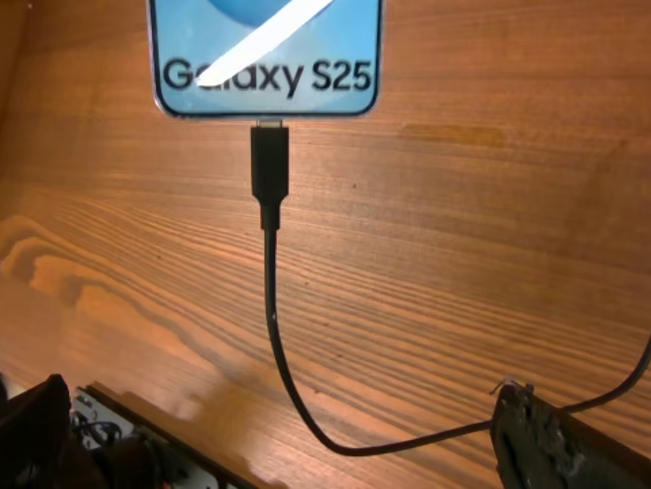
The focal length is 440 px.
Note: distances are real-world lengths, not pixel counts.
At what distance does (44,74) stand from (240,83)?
0.75 m

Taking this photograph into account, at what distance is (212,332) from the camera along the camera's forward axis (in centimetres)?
46.3

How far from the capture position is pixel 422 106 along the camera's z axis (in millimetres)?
398

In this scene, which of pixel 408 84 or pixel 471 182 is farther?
pixel 408 84

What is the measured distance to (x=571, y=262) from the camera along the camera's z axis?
13.14 inches

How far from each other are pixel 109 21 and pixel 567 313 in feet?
2.27

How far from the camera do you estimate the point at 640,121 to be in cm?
32.8

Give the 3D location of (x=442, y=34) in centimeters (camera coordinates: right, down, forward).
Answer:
(10.3, -18.6, 40.0)

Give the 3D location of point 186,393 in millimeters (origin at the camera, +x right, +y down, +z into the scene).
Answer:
(-152, 162, 467)

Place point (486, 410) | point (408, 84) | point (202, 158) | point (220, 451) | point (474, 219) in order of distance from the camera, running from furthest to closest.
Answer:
point (202, 158) > point (220, 451) > point (408, 84) > point (474, 219) > point (486, 410)

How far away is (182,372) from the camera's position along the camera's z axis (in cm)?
47.3

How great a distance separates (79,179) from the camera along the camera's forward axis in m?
0.60

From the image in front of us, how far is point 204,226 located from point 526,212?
0.32 metres

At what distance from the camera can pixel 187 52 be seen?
0.400ft

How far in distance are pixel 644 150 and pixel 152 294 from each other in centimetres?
48.1

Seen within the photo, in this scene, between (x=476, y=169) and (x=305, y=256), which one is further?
(x=305, y=256)

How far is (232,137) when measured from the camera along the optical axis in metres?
0.49
